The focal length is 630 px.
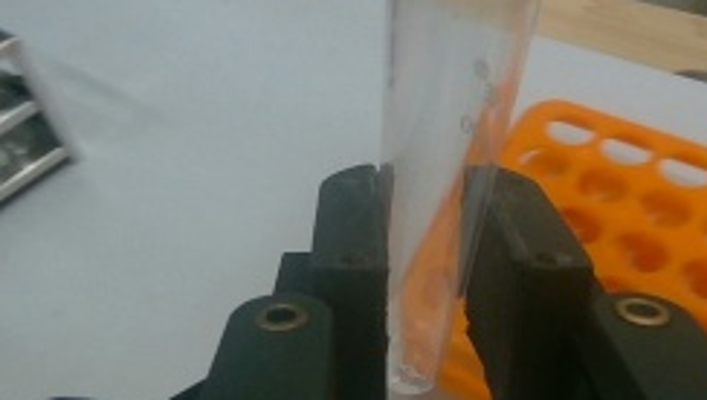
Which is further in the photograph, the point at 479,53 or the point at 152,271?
the point at 152,271

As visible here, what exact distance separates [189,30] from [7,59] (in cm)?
14.1

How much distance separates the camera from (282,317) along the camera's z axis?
0.243 feet

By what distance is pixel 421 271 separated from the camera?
0.289 feet

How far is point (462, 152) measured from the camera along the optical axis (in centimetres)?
7.3

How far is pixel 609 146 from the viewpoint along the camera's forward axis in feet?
0.840

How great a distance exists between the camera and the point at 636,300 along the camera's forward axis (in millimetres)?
74

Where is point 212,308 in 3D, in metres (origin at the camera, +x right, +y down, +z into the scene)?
(-0.059, 0.046, 0.265)

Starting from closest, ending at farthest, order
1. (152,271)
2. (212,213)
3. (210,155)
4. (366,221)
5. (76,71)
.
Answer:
(366,221), (152,271), (212,213), (210,155), (76,71)

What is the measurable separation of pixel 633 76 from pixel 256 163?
209 millimetres

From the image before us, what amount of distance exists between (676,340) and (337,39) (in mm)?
353

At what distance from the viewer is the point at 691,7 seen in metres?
1.487

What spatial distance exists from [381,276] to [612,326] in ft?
0.090

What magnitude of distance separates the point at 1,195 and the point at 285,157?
0.460ft

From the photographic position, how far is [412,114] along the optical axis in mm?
71

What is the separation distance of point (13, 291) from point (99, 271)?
0.039 metres

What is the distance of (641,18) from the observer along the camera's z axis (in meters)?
0.417

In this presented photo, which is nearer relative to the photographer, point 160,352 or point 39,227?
point 160,352

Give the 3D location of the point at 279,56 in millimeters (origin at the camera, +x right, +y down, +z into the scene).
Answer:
(-45, -87, 390)

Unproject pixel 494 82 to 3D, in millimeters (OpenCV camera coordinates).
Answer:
(15, -12, 67)

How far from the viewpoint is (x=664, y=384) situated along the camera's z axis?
5.9 centimetres

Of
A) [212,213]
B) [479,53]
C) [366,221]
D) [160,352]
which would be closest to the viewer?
[479,53]
